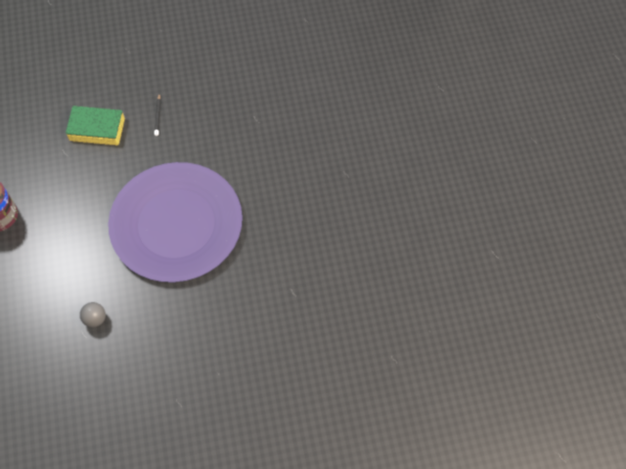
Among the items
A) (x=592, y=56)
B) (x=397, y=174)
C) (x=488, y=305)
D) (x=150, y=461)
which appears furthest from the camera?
(x=592, y=56)

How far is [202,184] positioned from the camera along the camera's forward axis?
159.9 cm

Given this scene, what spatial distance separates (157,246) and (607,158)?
2.786 ft

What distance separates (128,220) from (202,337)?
0.856 ft

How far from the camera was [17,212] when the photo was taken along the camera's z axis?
5.158 feet

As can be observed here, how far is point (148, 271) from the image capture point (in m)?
1.52

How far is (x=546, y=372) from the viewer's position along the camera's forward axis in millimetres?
1460

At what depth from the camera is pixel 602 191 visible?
1608mm

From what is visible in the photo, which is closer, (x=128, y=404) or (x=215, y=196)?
(x=128, y=404)

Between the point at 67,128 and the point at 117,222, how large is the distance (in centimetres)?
21.7

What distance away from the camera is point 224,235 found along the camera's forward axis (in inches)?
61.14

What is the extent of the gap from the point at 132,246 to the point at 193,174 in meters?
0.18

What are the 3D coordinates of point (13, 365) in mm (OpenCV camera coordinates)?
(-501, 220, 1460)

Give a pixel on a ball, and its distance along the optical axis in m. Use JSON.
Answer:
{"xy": [92, 315], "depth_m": 1.456}

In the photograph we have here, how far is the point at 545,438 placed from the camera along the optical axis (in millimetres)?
1413

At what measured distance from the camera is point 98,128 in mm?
1629

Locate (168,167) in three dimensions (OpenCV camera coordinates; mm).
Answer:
(-266, -123, 1608)

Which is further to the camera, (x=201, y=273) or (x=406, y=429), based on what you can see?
(x=201, y=273)
